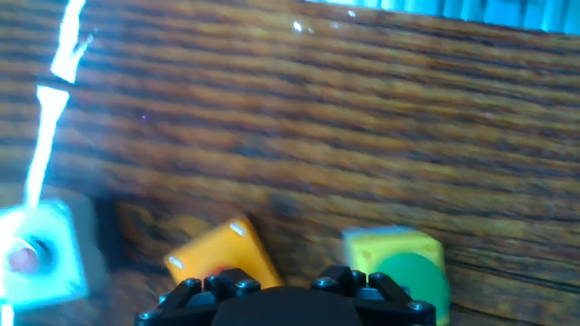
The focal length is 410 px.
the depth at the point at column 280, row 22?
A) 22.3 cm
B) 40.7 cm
B

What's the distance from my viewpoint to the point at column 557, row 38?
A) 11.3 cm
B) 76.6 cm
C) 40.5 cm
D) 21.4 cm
C

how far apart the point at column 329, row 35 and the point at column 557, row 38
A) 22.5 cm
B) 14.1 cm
A

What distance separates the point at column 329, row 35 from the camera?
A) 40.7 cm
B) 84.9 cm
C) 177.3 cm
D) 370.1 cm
A

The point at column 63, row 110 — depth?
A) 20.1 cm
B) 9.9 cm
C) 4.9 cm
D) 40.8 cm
D

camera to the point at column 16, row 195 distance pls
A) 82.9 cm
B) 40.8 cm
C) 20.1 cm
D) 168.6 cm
B

